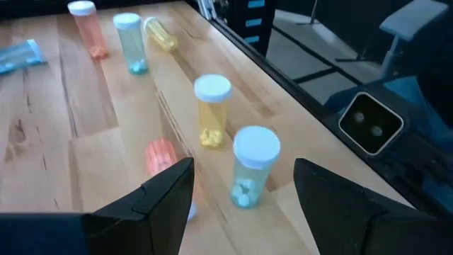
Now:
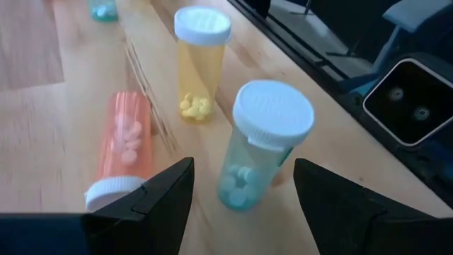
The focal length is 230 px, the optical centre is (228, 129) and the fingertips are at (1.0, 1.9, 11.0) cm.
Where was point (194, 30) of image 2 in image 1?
[206, 93]
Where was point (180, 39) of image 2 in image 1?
[199, 99]
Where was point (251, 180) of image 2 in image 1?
[252, 188]
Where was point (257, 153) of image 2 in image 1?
[250, 171]
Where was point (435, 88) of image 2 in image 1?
[383, 113]
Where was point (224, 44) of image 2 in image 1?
[226, 100]
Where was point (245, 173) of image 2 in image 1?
[248, 184]
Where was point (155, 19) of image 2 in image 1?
[176, 67]
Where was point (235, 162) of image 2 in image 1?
[239, 177]
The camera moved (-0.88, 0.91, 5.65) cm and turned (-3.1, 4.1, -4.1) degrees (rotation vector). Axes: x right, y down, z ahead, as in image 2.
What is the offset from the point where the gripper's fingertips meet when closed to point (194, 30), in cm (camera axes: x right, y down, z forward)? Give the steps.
Match in image 1: (206, 93)
Lens distortion: small
Without the rotation = (206, 93) rotated by (3.1, -4.1, 4.1) degrees = (192, 78)
Shift in y = 78 - 30 = 48 px
Pixels from centre = 78 - 129 = -51 px
Depth = (focal length * move down - pixels from centre * move ahead) / shift = (230 * 0.91 - (-51) * 5.65) / 48 = (209.3 - (-288.15)) / 48 = 497.45 / 48 = 10.4 cm
Right of the camera = (x - centre x) * depth / focal length = (194 - 228) * 10.4 / 230 = -1.5 cm
Down from the camera = (y - centre y) * depth / focal length = (30 - 129) * 10.4 / 230 = -4.5 cm
Offset = (right, down, depth) - fingertips = (-1.5, -4.5, 10.4) - (1.0, 1.9, 11.0) = (-2.5, -6.4, -0.6) cm
Between the fingers? no
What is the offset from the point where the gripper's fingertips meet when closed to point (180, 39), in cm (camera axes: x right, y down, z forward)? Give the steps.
Match in image 1: (199, 99)
Lens distortion: small
Without the rotation = (199, 99) rotated by (3.1, -4.1, 4.1) degrees = (185, 83)
Shift in y = 83 - 39 = 44 px
Pixels from centre = 83 - 129 = -46 px
Depth = (focal length * move down - pixels from centre * move ahead) / shift = (230 * 0.91 - (-46) * 5.65) / 44 = (209.3 - (-259.9)) / 44 = 469.2 / 44 = 10.7 cm
Right of the camera = (x - centre x) * depth / focal length = (180 - 228) * 10.7 / 230 = -2.2 cm
Down from the camera = (y - centre y) * depth / focal length = (39 - 129) * 10.7 / 230 = -4.2 cm
Offset = (right, down, depth) - fingertips = (-2.2, -4.2, 10.7) - (1.0, 1.9, 11.0) = (-3.2, -6.1, -0.3) cm
Between the fingers? no
